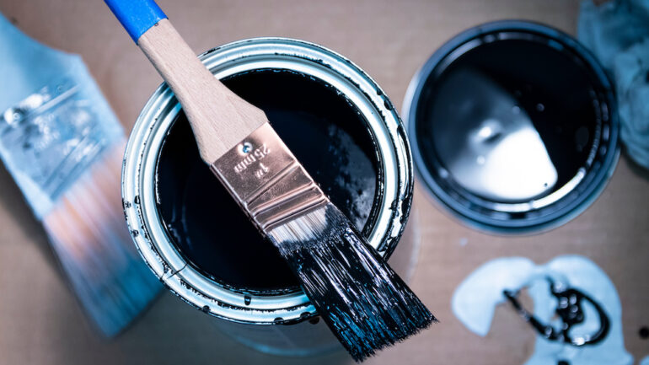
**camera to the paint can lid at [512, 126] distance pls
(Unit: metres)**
0.324

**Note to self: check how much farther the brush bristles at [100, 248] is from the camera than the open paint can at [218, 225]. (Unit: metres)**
0.069

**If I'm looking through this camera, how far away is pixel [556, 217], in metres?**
0.321

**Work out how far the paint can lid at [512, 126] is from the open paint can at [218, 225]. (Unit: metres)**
0.144

